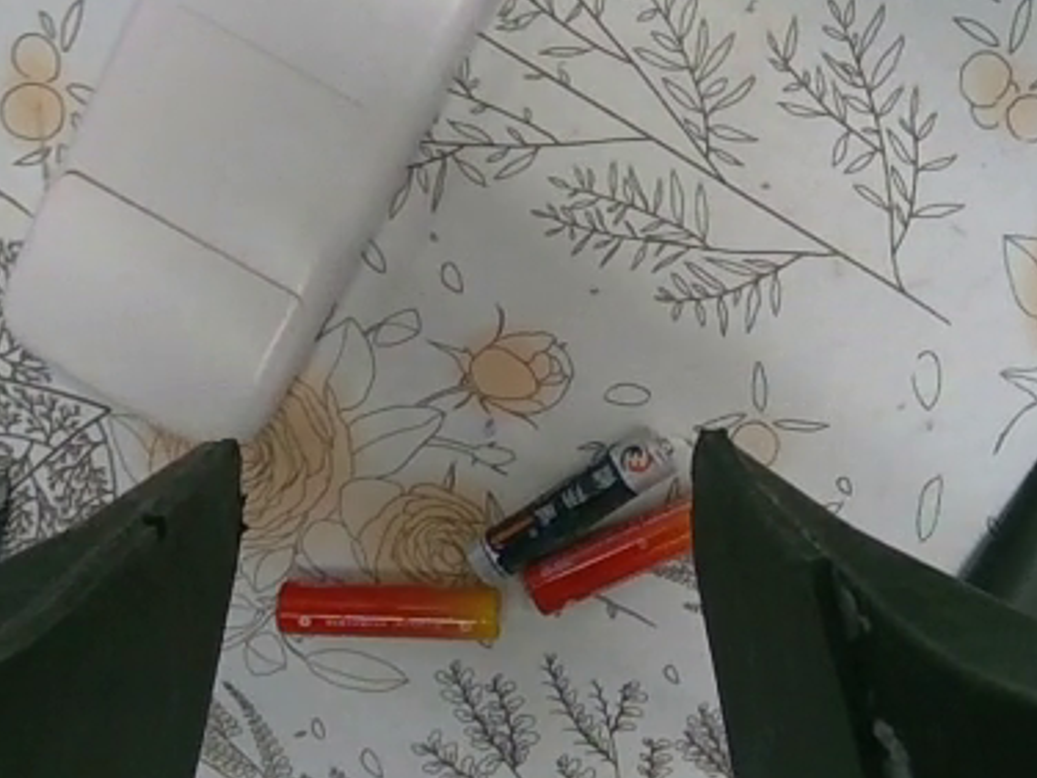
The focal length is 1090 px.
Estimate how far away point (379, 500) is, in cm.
21.2
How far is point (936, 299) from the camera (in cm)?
19.6
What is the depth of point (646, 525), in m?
0.20
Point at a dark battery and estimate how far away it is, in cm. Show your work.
Position in the image: (643, 462)
Opposite edges: (487, 565), (668, 444)
Size in pixels = √((668 - 487)² + (565 - 444)²) = 218 px
True size ≈ 4.0 cm
Depth = focal length × true size / size in pixels = 1090 × 4.0 / 218 = 20.0 cm
